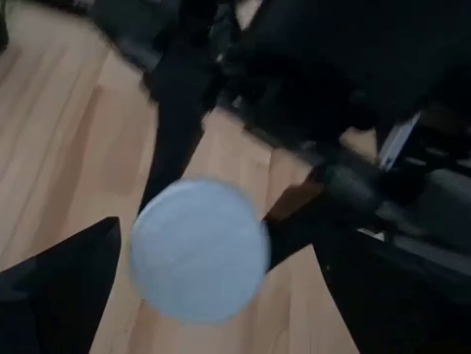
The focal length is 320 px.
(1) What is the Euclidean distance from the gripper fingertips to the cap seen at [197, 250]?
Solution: 15 mm
